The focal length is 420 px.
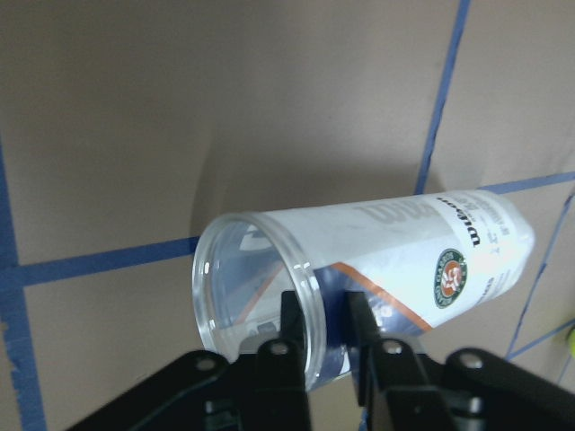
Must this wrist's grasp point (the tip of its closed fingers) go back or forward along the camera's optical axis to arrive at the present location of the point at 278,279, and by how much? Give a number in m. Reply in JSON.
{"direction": "forward", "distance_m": 0.036}

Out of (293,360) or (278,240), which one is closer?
(293,360)

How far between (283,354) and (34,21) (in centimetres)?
13.7

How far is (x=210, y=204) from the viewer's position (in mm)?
206

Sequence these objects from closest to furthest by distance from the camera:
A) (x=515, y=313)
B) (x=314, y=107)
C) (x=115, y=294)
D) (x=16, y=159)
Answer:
(x=16, y=159) → (x=115, y=294) → (x=314, y=107) → (x=515, y=313)

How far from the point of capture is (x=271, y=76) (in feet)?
0.648

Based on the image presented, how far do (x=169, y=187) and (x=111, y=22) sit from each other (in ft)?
0.229

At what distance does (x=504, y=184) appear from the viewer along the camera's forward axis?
1.152 ft

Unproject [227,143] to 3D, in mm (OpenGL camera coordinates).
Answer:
(-32, 33, -198)

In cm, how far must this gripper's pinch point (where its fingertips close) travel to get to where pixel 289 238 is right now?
3.2

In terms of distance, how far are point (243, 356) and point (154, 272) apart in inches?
4.12

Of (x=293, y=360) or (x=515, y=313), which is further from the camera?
(x=515, y=313)

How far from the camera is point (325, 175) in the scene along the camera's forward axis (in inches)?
9.44

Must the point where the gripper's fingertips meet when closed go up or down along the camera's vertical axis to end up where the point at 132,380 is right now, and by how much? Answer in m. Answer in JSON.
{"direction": "down", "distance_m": 0.049}

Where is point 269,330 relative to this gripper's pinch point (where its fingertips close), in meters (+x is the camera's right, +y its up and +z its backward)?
(-0.023, -0.016, -0.038)

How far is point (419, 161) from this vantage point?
279mm

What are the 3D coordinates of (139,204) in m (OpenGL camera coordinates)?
(-0.069, 0.004, -0.187)

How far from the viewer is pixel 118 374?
8.48 inches

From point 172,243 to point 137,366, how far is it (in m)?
0.072

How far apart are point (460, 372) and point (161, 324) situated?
16.1 cm

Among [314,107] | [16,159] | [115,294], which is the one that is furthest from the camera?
[314,107]

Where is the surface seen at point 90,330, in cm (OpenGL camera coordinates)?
(-9.6, -5.5, -19.7)

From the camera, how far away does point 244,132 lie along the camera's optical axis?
0.201 metres

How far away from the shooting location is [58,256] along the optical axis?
0.578 feet

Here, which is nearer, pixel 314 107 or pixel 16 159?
pixel 16 159

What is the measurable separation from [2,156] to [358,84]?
16.7 cm

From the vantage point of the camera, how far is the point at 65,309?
187 millimetres
